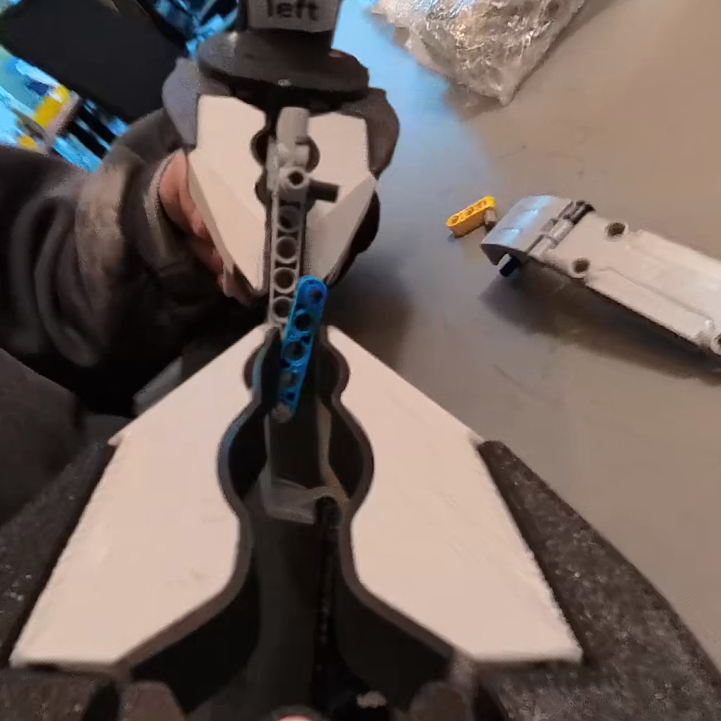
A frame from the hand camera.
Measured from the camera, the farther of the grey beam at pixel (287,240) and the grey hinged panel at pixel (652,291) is the grey hinged panel.
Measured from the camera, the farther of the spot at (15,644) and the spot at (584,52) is the spot at (584,52).
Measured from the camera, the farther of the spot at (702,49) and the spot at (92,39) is the spot at (92,39).
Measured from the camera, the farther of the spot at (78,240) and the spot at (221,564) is the spot at (78,240).
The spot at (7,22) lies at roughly 110 centimetres from the camera.
